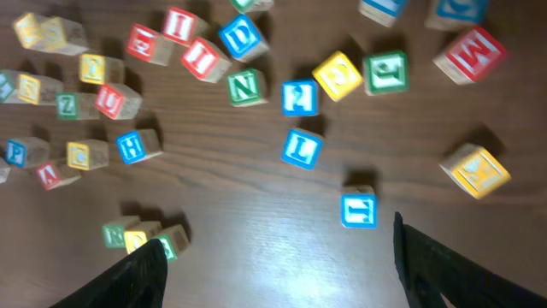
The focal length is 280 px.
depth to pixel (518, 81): 229 millimetres.
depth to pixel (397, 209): 269 millimetres.
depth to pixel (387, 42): 249 millimetres.
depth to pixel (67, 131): 358 millimetres.
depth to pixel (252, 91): 256 millimetres.
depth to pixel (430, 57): 243 millimetres.
